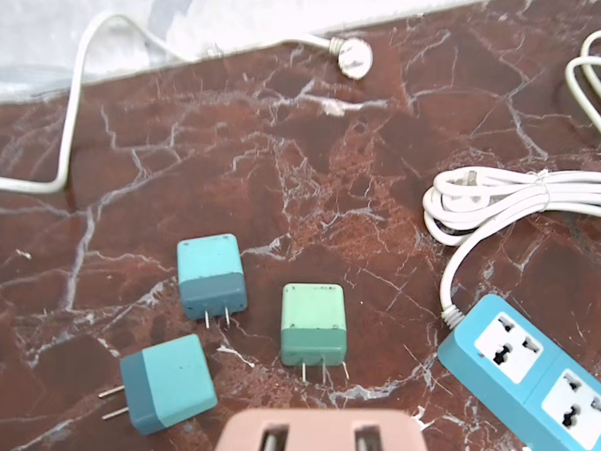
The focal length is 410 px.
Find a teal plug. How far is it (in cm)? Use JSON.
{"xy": [168, 386], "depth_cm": 23.5}
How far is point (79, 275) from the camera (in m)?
0.291
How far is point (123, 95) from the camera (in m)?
0.377
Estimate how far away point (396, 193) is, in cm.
35.4
